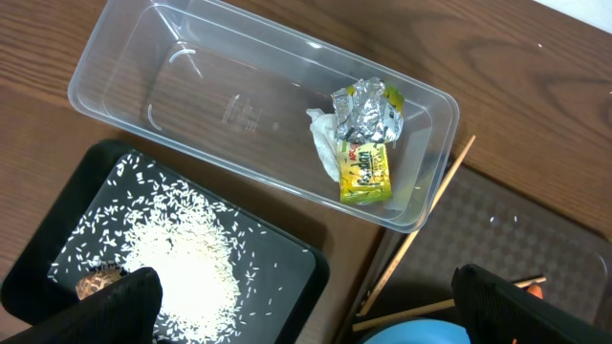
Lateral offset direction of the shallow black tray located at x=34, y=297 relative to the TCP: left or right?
Left

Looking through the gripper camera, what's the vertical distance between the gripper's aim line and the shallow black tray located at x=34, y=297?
Down by 7.1 in

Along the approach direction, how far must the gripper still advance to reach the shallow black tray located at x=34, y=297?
6.0 in

